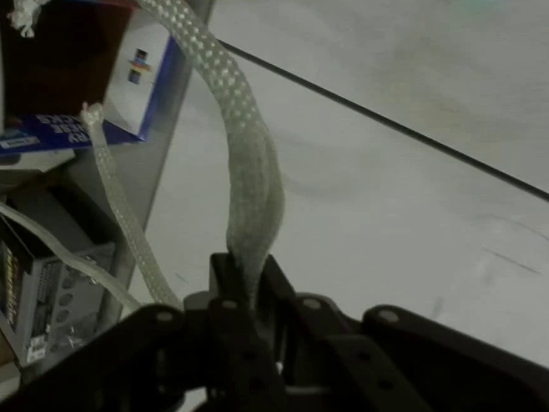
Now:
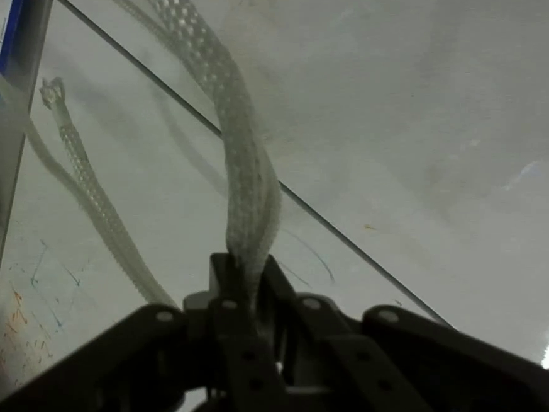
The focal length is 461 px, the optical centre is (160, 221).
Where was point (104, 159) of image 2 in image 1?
hidden
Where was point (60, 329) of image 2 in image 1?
hidden
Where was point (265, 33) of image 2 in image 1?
[460, 29]
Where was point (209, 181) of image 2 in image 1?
[393, 184]
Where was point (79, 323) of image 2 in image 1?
hidden
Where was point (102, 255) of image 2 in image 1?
hidden
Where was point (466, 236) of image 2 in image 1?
out of view
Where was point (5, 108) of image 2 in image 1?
[138, 150]
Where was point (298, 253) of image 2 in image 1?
[519, 242]
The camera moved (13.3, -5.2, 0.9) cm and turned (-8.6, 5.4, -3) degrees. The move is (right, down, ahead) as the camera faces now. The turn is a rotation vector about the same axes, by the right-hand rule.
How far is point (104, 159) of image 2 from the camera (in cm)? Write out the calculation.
Same point in image 1: hidden, so can't triangulate
Depth by eye ≈ 53.0 cm
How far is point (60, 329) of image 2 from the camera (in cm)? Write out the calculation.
Same point in image 1: hidden, so can't triangulate
Depth by eye ≈ 70.2 cm
